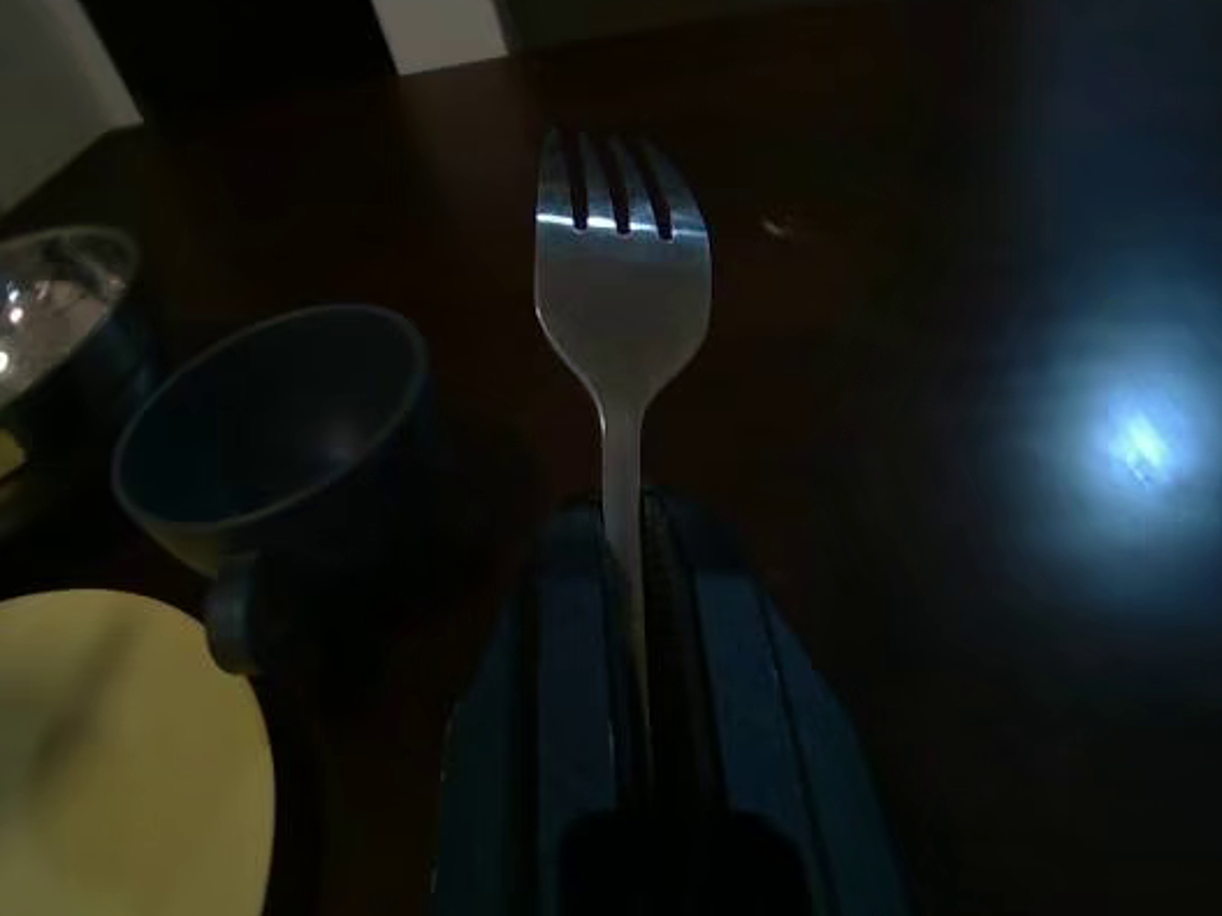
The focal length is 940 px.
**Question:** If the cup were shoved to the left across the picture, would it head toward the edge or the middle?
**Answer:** the edge

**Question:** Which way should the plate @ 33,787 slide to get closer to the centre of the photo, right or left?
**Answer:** right

